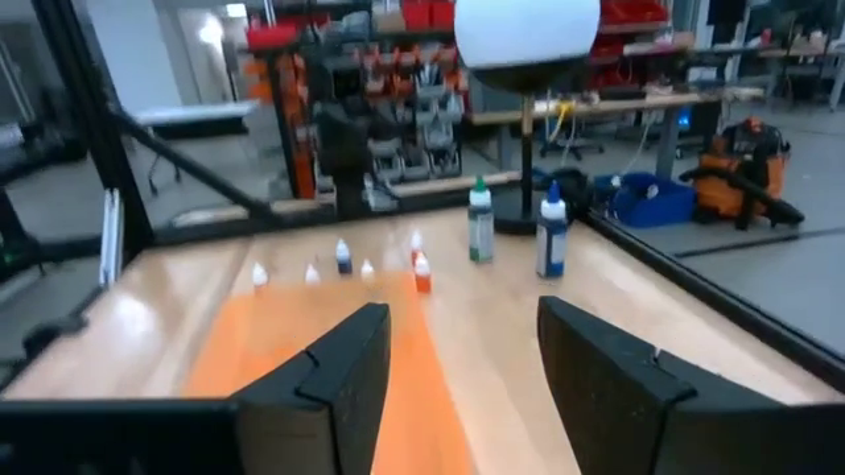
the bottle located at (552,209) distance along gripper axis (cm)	39.2
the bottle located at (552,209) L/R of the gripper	right
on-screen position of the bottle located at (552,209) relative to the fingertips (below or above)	above
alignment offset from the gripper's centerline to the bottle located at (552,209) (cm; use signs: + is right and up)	14.1, -9.0
